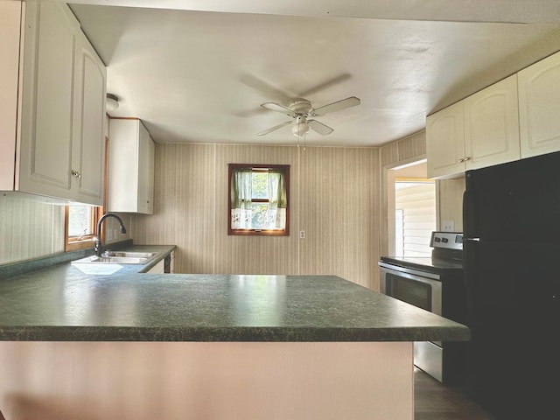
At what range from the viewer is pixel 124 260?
2.67 metres

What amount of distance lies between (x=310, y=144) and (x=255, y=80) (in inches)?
77.3

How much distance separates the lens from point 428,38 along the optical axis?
1.65 metres

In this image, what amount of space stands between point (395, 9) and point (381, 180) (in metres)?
3.19

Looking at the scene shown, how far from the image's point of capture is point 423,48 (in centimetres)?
175

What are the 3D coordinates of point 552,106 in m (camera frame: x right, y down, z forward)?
(1.58, -0.60, 1.78)

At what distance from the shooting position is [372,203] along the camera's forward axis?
4172 mm

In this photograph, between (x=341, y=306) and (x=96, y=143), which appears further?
(x=96, y=143)

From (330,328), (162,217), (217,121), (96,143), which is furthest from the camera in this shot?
(162,217)

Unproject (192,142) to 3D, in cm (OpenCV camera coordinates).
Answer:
(-110, -86, 389)

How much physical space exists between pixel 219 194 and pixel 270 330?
3235 millimetres

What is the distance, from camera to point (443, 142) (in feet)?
8.89

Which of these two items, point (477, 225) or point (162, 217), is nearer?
point (477, 225)

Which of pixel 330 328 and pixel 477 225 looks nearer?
pixel 330 328

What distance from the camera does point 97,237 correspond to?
95.0 inches

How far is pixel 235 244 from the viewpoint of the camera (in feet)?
12.9

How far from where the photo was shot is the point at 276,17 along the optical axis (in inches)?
57.6

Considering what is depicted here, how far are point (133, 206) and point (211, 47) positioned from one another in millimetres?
1826

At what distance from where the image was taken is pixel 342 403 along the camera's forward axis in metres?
0.95

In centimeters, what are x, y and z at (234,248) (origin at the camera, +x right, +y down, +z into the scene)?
(-58, 50, 394)

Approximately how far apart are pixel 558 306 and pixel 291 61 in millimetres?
1946

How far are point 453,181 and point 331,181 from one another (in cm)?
151

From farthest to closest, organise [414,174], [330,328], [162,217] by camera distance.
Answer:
[414,174] > [162,217] > [330,328]
